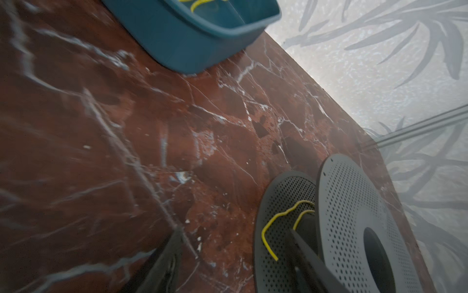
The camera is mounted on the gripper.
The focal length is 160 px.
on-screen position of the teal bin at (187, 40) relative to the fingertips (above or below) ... above
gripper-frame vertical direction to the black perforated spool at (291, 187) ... down
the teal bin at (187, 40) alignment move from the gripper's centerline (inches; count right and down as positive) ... [-1.4, -3.9]
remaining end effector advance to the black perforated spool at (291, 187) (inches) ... 4.3
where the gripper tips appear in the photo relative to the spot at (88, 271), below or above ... above
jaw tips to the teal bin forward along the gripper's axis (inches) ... 3.6
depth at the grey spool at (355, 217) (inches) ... 6.0
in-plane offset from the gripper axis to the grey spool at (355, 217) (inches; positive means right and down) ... [4.5, 1.4]
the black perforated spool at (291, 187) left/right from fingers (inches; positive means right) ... 3.1
